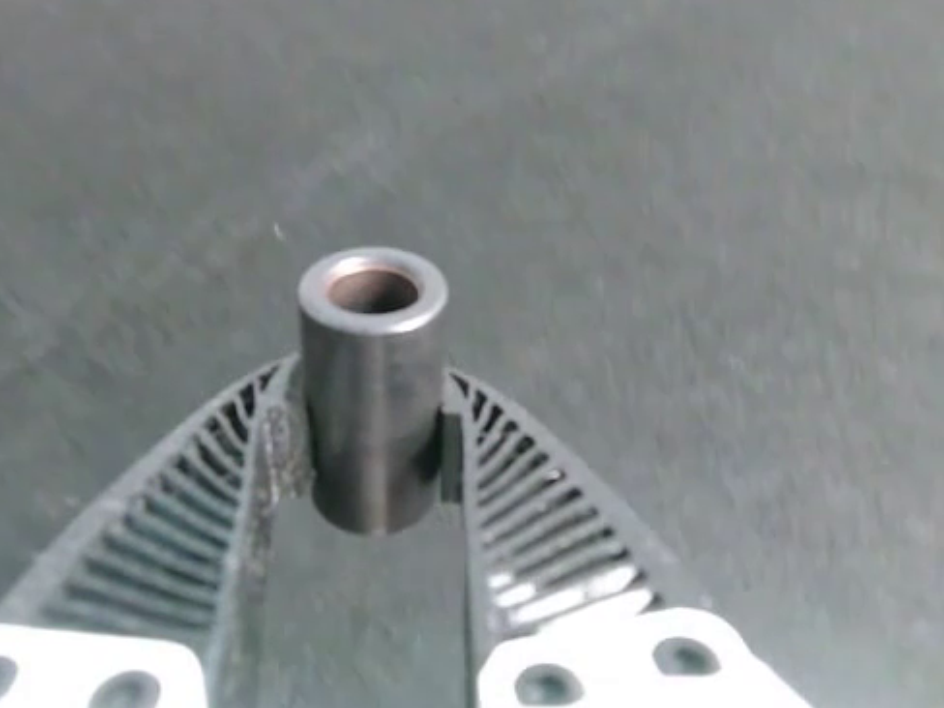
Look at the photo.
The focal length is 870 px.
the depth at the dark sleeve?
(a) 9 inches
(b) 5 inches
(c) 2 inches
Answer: (b) 5 inches
